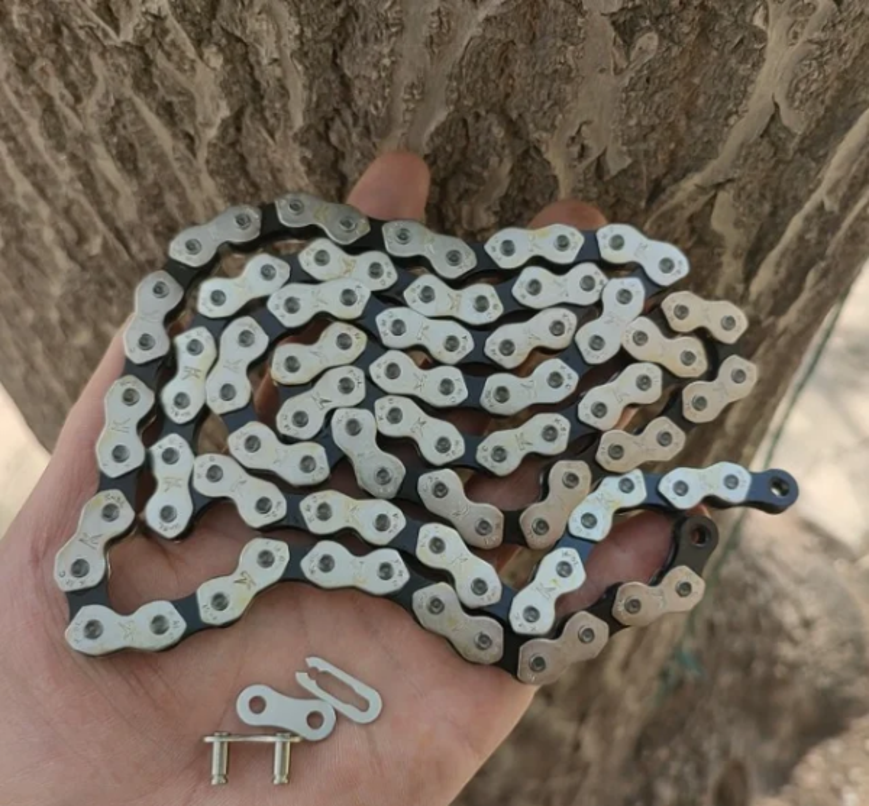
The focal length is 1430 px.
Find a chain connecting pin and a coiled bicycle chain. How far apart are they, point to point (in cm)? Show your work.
Chain connecting pin: pixel (255, 738), depth: about 29.9 cm
Coiled bicycle chain: pixel (403, 407), depth: about 31.7 cm
Gap in the image plane: about 7.6 cm
Depth gap = 31.7 - 29.9 = 1.8 cm
Straight-line distance = sqrt(gap in the image plane^2 + depth gap^2) = sqrt(7.6^2 + 1.8^2) = 7.8 cm
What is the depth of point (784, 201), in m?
0.31
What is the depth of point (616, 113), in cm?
29.6
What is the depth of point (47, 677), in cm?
30.1
